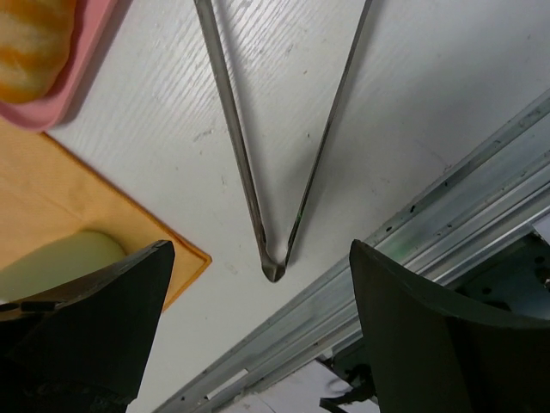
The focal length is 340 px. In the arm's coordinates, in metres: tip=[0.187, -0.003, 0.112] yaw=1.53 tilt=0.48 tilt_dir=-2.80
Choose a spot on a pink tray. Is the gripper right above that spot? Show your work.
Pink tray: pixel (39, 115)
Where the gripper would land: (294, 173)
Gap right in the picture ≈ -0.195 m
Gap up in the picture ≈ 0.035 m
Picture right, in the arm's axes = (cos(yaw), sin(yaw)) = (cos(1.53), sin(1.53)) = (0.041, 0.999)
Picture up, in the arm's axes = (-sin(yaw), cos(yaw)) = (-0.999, 0.041)
Move = gap right × picture right + gap up × picture up = -0.195 × (0.041, 0.999) + 0.035 × (-0.999, 0.041) = (-0.043, -0.193) m
Target = tip + move = (0.187, -0.003) + (-0.043, -0.193) = (0.144, -0.196) m
Length of the move = √((-0.043)² + (-0.193)²) = 0.198 m
Lined up (within 0.02 m)? 0.198 ≥ 0.02, so no
